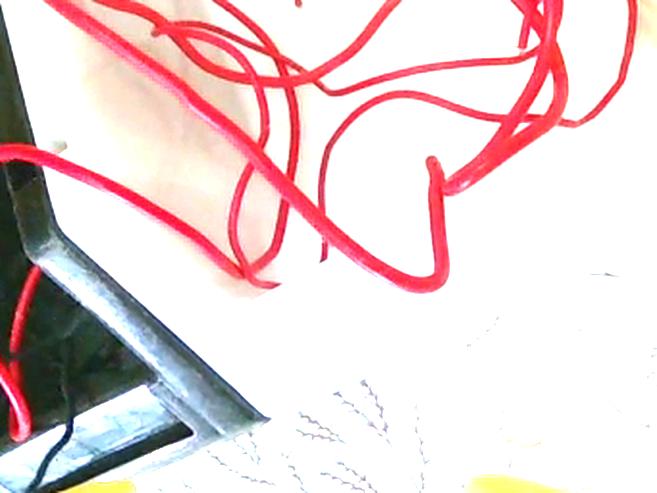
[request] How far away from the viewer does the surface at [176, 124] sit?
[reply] 6.7 in
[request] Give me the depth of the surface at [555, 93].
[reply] 5.7 in
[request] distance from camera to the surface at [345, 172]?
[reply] 7.8 in
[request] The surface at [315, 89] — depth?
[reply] 8.1 in
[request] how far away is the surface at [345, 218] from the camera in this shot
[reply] 7.8 in
